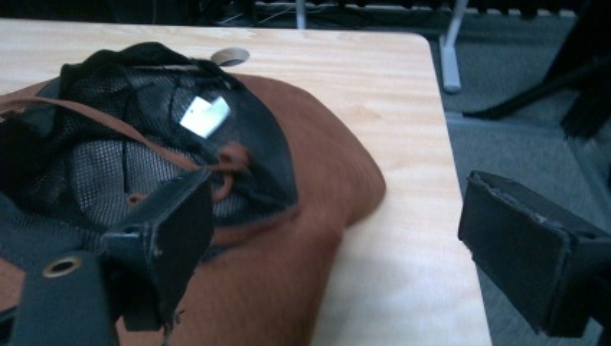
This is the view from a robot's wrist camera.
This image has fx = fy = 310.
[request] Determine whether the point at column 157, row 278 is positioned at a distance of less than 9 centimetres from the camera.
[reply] yep
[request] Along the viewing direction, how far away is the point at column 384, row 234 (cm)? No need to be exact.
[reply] 22
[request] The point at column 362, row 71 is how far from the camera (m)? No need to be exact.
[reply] 0.36
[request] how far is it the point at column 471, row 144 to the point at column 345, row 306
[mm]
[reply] 1101
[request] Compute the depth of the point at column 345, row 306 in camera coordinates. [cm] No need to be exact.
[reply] 19
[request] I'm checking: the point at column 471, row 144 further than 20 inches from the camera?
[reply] yep
